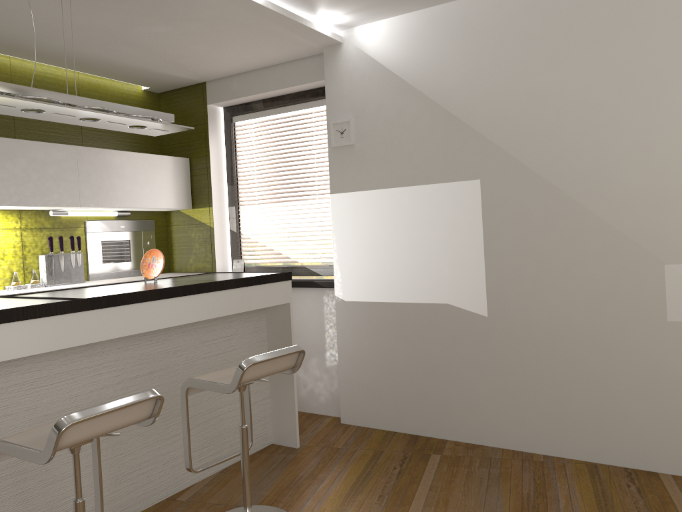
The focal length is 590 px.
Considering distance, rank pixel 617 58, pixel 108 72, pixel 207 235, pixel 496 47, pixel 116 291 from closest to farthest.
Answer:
pixel 116 291 < pixel 617 58 < pixel 496 47 < pixel 108 72 < pixel 207 235

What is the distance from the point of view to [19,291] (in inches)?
149

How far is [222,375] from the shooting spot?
2.69 metres

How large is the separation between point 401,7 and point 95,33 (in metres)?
1.91

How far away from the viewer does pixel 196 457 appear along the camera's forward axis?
332cm

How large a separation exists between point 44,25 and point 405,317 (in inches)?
112

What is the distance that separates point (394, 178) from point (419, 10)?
107 cm

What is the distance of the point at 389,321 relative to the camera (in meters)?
3.99

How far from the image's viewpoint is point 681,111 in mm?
3023

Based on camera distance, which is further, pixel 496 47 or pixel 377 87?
pixel 377 87

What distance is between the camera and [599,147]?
127 inches

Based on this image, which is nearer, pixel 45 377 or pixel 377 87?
pixel 45 377

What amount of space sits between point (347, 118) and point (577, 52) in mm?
1505

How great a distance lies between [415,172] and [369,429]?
1.78 meters

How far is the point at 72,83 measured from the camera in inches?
177

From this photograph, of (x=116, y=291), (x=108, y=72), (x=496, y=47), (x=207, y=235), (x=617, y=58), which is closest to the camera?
(x=116, y=291)

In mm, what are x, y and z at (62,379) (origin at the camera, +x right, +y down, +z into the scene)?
(-1251, 555, 2652)

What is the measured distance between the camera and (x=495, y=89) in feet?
11.6

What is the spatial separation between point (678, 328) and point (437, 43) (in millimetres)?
2152

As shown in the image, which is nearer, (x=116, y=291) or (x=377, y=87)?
(x=116, y=291)

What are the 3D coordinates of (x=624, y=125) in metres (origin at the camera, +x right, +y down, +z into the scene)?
(1.52, -0.70, 3.17)

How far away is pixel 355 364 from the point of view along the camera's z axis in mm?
4157

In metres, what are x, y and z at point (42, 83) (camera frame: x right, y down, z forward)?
(-2.17, -1.25, 4.29)
